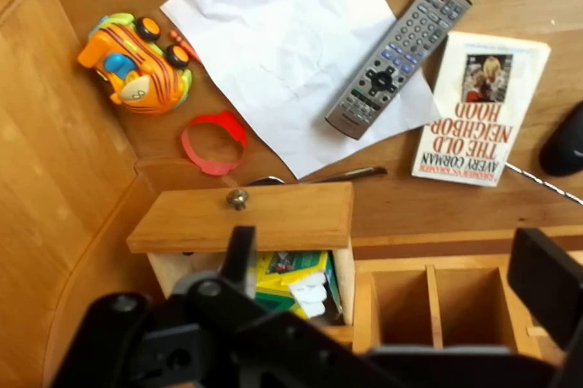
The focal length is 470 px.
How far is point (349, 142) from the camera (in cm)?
60.6
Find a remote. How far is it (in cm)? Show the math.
Location: (398, 55)
Opposite edges: (377, 44), (415, 73)
Size in pixels = √((415 − 377)² + (73 − 44)²) = 48 px
True size ≈ 5.3 cm
Distance = focal length × true size / size in pixels = 470 × 5.3 / 48 = 51.9 cm
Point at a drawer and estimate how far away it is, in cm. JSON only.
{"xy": [282, 216], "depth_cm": 43.2}
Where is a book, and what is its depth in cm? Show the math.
Location: (479, 113)
Opposite edges: (459, 183), (500, 37)
Size in pixels = √((500 − 459)² + (183 − 37)²) = 152 px
True size ≈ 18.1 cm
Distance = focal length × true size / size in pixels = 470 × 18.1 / 152 = 56.0 cm
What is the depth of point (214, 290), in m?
0.115
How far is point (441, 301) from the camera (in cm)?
52.8
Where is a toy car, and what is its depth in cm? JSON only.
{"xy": [140, 75], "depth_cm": 53.2}
